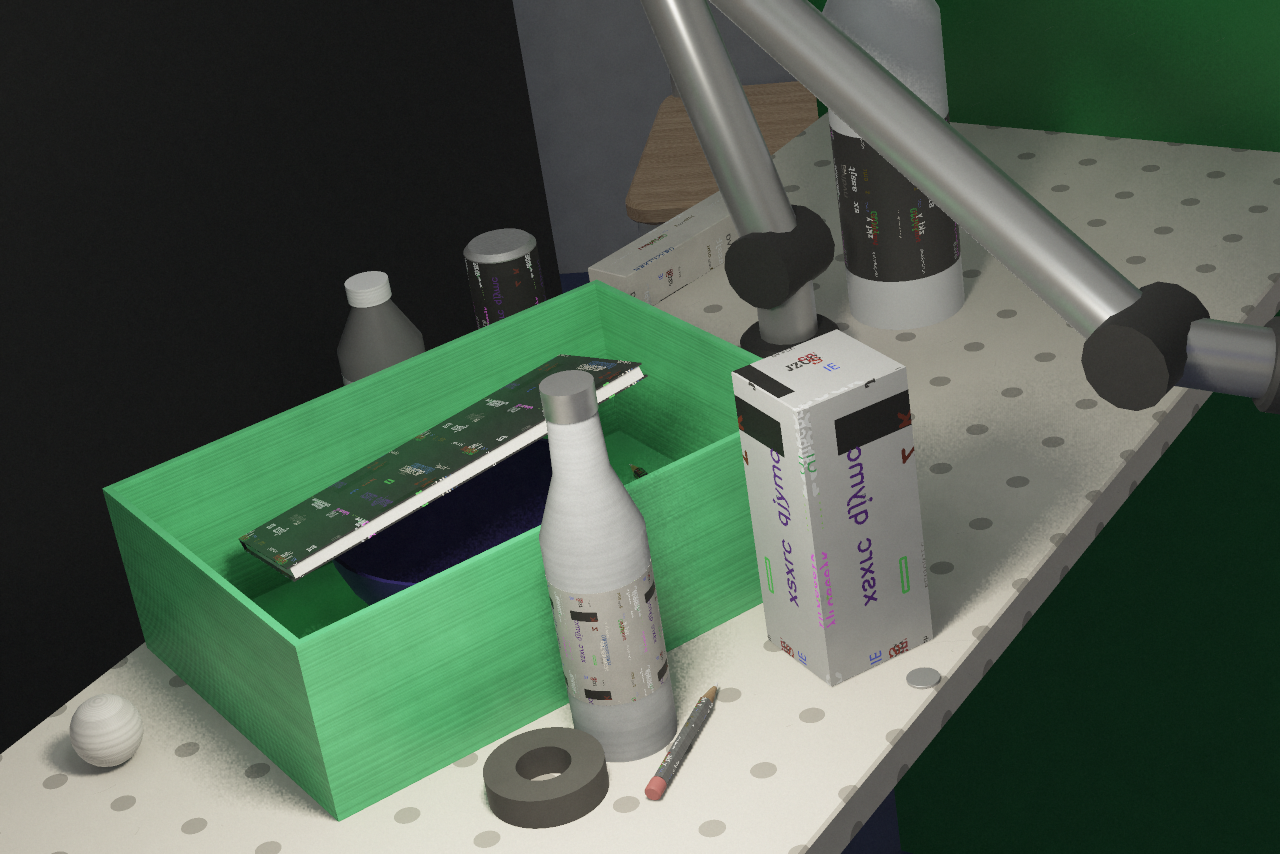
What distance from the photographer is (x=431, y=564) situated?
1.596 m

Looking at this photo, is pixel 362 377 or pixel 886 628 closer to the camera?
pixel 886 628

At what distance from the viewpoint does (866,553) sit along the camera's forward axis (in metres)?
1.407

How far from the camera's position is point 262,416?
7.201 feet

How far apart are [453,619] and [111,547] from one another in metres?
0.757

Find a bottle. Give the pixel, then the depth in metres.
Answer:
(601, 583), 1.337 metres

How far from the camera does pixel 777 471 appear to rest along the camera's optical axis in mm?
1391

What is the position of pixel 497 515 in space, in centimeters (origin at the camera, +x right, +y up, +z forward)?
(-9.5, -5.9, 161.3)

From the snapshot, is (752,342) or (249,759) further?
(752,342)

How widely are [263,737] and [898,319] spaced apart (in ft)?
2.058

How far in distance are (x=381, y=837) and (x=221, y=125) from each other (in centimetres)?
90.6

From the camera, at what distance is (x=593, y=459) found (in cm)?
132.0

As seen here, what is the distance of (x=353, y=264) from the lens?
227.0 cm

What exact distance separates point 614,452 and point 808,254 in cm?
19.7

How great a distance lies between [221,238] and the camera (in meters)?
2.115

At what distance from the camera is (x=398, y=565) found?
62.39 inches

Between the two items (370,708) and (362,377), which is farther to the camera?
(362,377)

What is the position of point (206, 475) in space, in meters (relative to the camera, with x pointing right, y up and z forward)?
(-0.278, -0.031, 1.557)
